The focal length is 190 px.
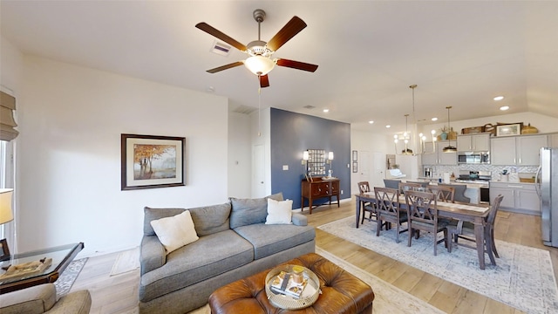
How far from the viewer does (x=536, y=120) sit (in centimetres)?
532

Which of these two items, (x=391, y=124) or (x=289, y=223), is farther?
(x=391, y=124)

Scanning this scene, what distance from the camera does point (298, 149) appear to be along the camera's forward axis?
5652mm

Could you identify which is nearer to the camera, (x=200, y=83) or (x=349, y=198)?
(x=200, y=83)

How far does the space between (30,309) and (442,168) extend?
938 cm

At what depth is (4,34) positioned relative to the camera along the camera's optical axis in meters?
2.21

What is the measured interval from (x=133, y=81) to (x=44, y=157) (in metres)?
1.65

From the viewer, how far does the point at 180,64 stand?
2.83 meters

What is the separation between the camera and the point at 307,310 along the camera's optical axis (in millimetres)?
1357

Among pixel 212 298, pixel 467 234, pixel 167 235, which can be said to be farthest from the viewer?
pixel 467 234

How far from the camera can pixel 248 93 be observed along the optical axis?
409cm

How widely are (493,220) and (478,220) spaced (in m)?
0.32

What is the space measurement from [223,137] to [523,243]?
5746 mm

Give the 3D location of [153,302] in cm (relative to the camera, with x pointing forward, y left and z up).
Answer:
(172, 111, -129)

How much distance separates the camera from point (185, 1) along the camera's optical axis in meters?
1.71

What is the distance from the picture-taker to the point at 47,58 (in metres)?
2.77

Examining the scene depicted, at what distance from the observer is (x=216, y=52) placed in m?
2.50

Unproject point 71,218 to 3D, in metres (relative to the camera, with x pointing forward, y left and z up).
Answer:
(2.87, 3.08, -0.91)

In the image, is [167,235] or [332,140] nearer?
[167,235]

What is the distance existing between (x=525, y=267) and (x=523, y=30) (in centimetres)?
292

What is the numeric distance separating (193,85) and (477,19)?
391 centimetres

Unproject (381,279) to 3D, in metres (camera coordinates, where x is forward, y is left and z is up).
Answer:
(2.39, -1.26, -1.51)

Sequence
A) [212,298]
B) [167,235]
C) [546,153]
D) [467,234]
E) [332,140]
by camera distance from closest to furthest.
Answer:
[212,298], [167,235], [467,234], [546,153], [332,140]
